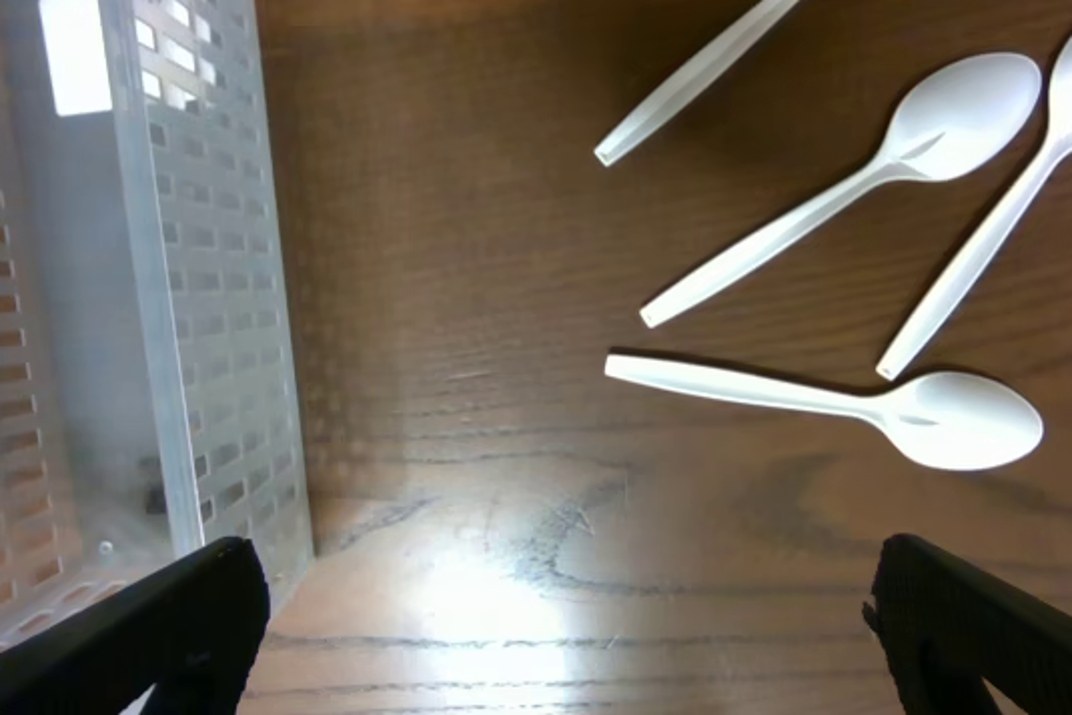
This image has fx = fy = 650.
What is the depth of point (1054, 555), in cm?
25.1
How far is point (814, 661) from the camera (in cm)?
26.2
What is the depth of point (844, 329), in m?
0.246
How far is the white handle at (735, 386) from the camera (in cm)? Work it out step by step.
Physical size ≈ 10.0 cm
Edge pixels: (606, 365), (866, 409)
Apparent size = √((866 − 606)² + (409 − 365)²) = 264 px
Distance from the camera = focal length × physical size / apparent size = 650 × 10.0 / 264 = 24.6 cm
